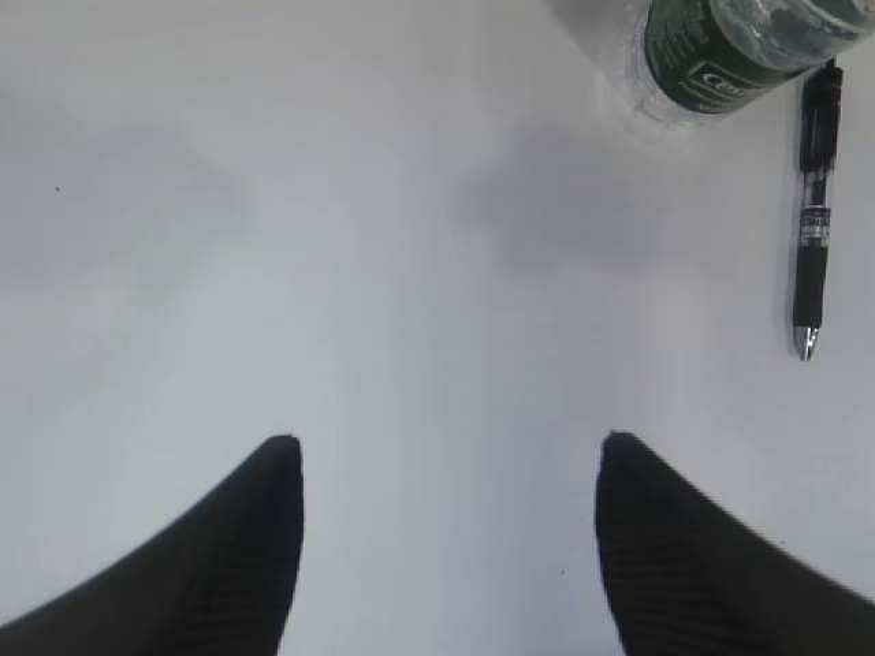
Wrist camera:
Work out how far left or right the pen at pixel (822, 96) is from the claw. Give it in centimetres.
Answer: 17.7 centimetres right.
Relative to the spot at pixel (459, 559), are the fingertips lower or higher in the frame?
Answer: Higher.
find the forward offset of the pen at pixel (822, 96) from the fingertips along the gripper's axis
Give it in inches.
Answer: 9.2 inches.
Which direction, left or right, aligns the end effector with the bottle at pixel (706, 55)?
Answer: Right.
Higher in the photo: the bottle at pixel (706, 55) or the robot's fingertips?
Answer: The bottle at pixel (706, 55).
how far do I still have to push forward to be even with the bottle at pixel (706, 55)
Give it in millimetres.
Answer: 170 millimetres.
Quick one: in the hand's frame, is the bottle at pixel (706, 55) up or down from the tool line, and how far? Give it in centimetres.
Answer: 7.0 centimetres up.
